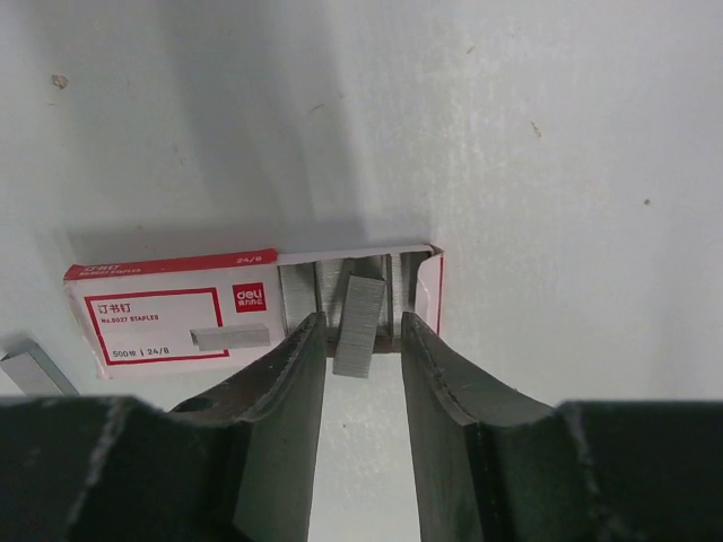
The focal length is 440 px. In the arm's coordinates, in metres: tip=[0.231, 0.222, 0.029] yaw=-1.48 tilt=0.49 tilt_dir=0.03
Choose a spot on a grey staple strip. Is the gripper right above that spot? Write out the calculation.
Grey staple strip: at (365, 293)
Going straight down, the gripper lands at: (362, 318)
Gap right in the picture ≈ 0.001 m
Gap up in the picture ≈ 0.009 m
Picture right, in the arm's axes = (cos(yaw), sin(yaw)) = (cos(-1.48), sin(-1.48)) = (0.091, -0.996)
Picture up, in the arm's axes = (-sin(yaw), cos(yaw)) = (0.996, 0.091)
Move = gap right × picture right + gap up × picture up = 0.001 × (0.091, -0.996) + 0.009 × (0.996, 0.091) = (0.009, 0.000) m
New position = tip + move = (0.231, 0.222) + (0.009, 0.000) = (0.240, 0.222) m
Length of the move = √(0.009² + 0.000²) = 0.009 m
Lined up (within 0.02 m)? 0.009 < 0.02, so yes
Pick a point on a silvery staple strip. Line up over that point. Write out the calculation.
Silvery staple strip: at (229, 338)
Going straight down, the gripper lands at: (362, 318)
Gap right in the picture ≈ -0.046 m
Gap up in the picture ≈ -0.004 m
Picture right, in the arm's axes = (cos(yaw), sin(yaw)) = (cos(-1.48), sin(-1.48)) = (0.091, -0.996)
Picture up, in the arm's axes = (-sin(yaw), cos(yaw)) = (0.996, 0.091)
Move = gap right × picture right + gap up × picture up = -0.046 × (0.091, -0.996) + (-0.004) × (0.996, 0.091) = (-0.008, 0.045) m
New position = tip + move = (0.231, 0.222) + (-0.008, 0.045) = (0.223, 0.267) m
Length of the move = √((-0.008)² + 0.045²) = 0.046 m
Lined up before the move (within 0.02 m)? 0.046 ≥ 0.02, so no
